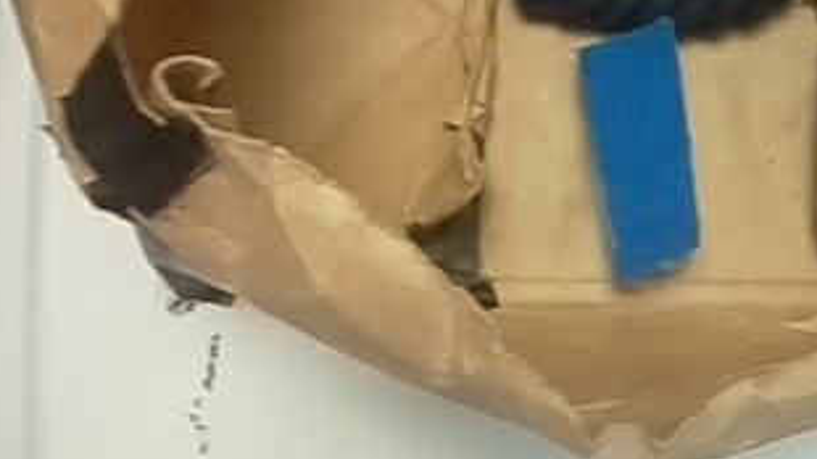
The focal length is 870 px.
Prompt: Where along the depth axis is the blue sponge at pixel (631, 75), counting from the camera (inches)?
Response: 9.9 in

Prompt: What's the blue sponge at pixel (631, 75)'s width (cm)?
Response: 2.6 cm

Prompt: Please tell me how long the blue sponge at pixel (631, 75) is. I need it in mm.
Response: 69 mm

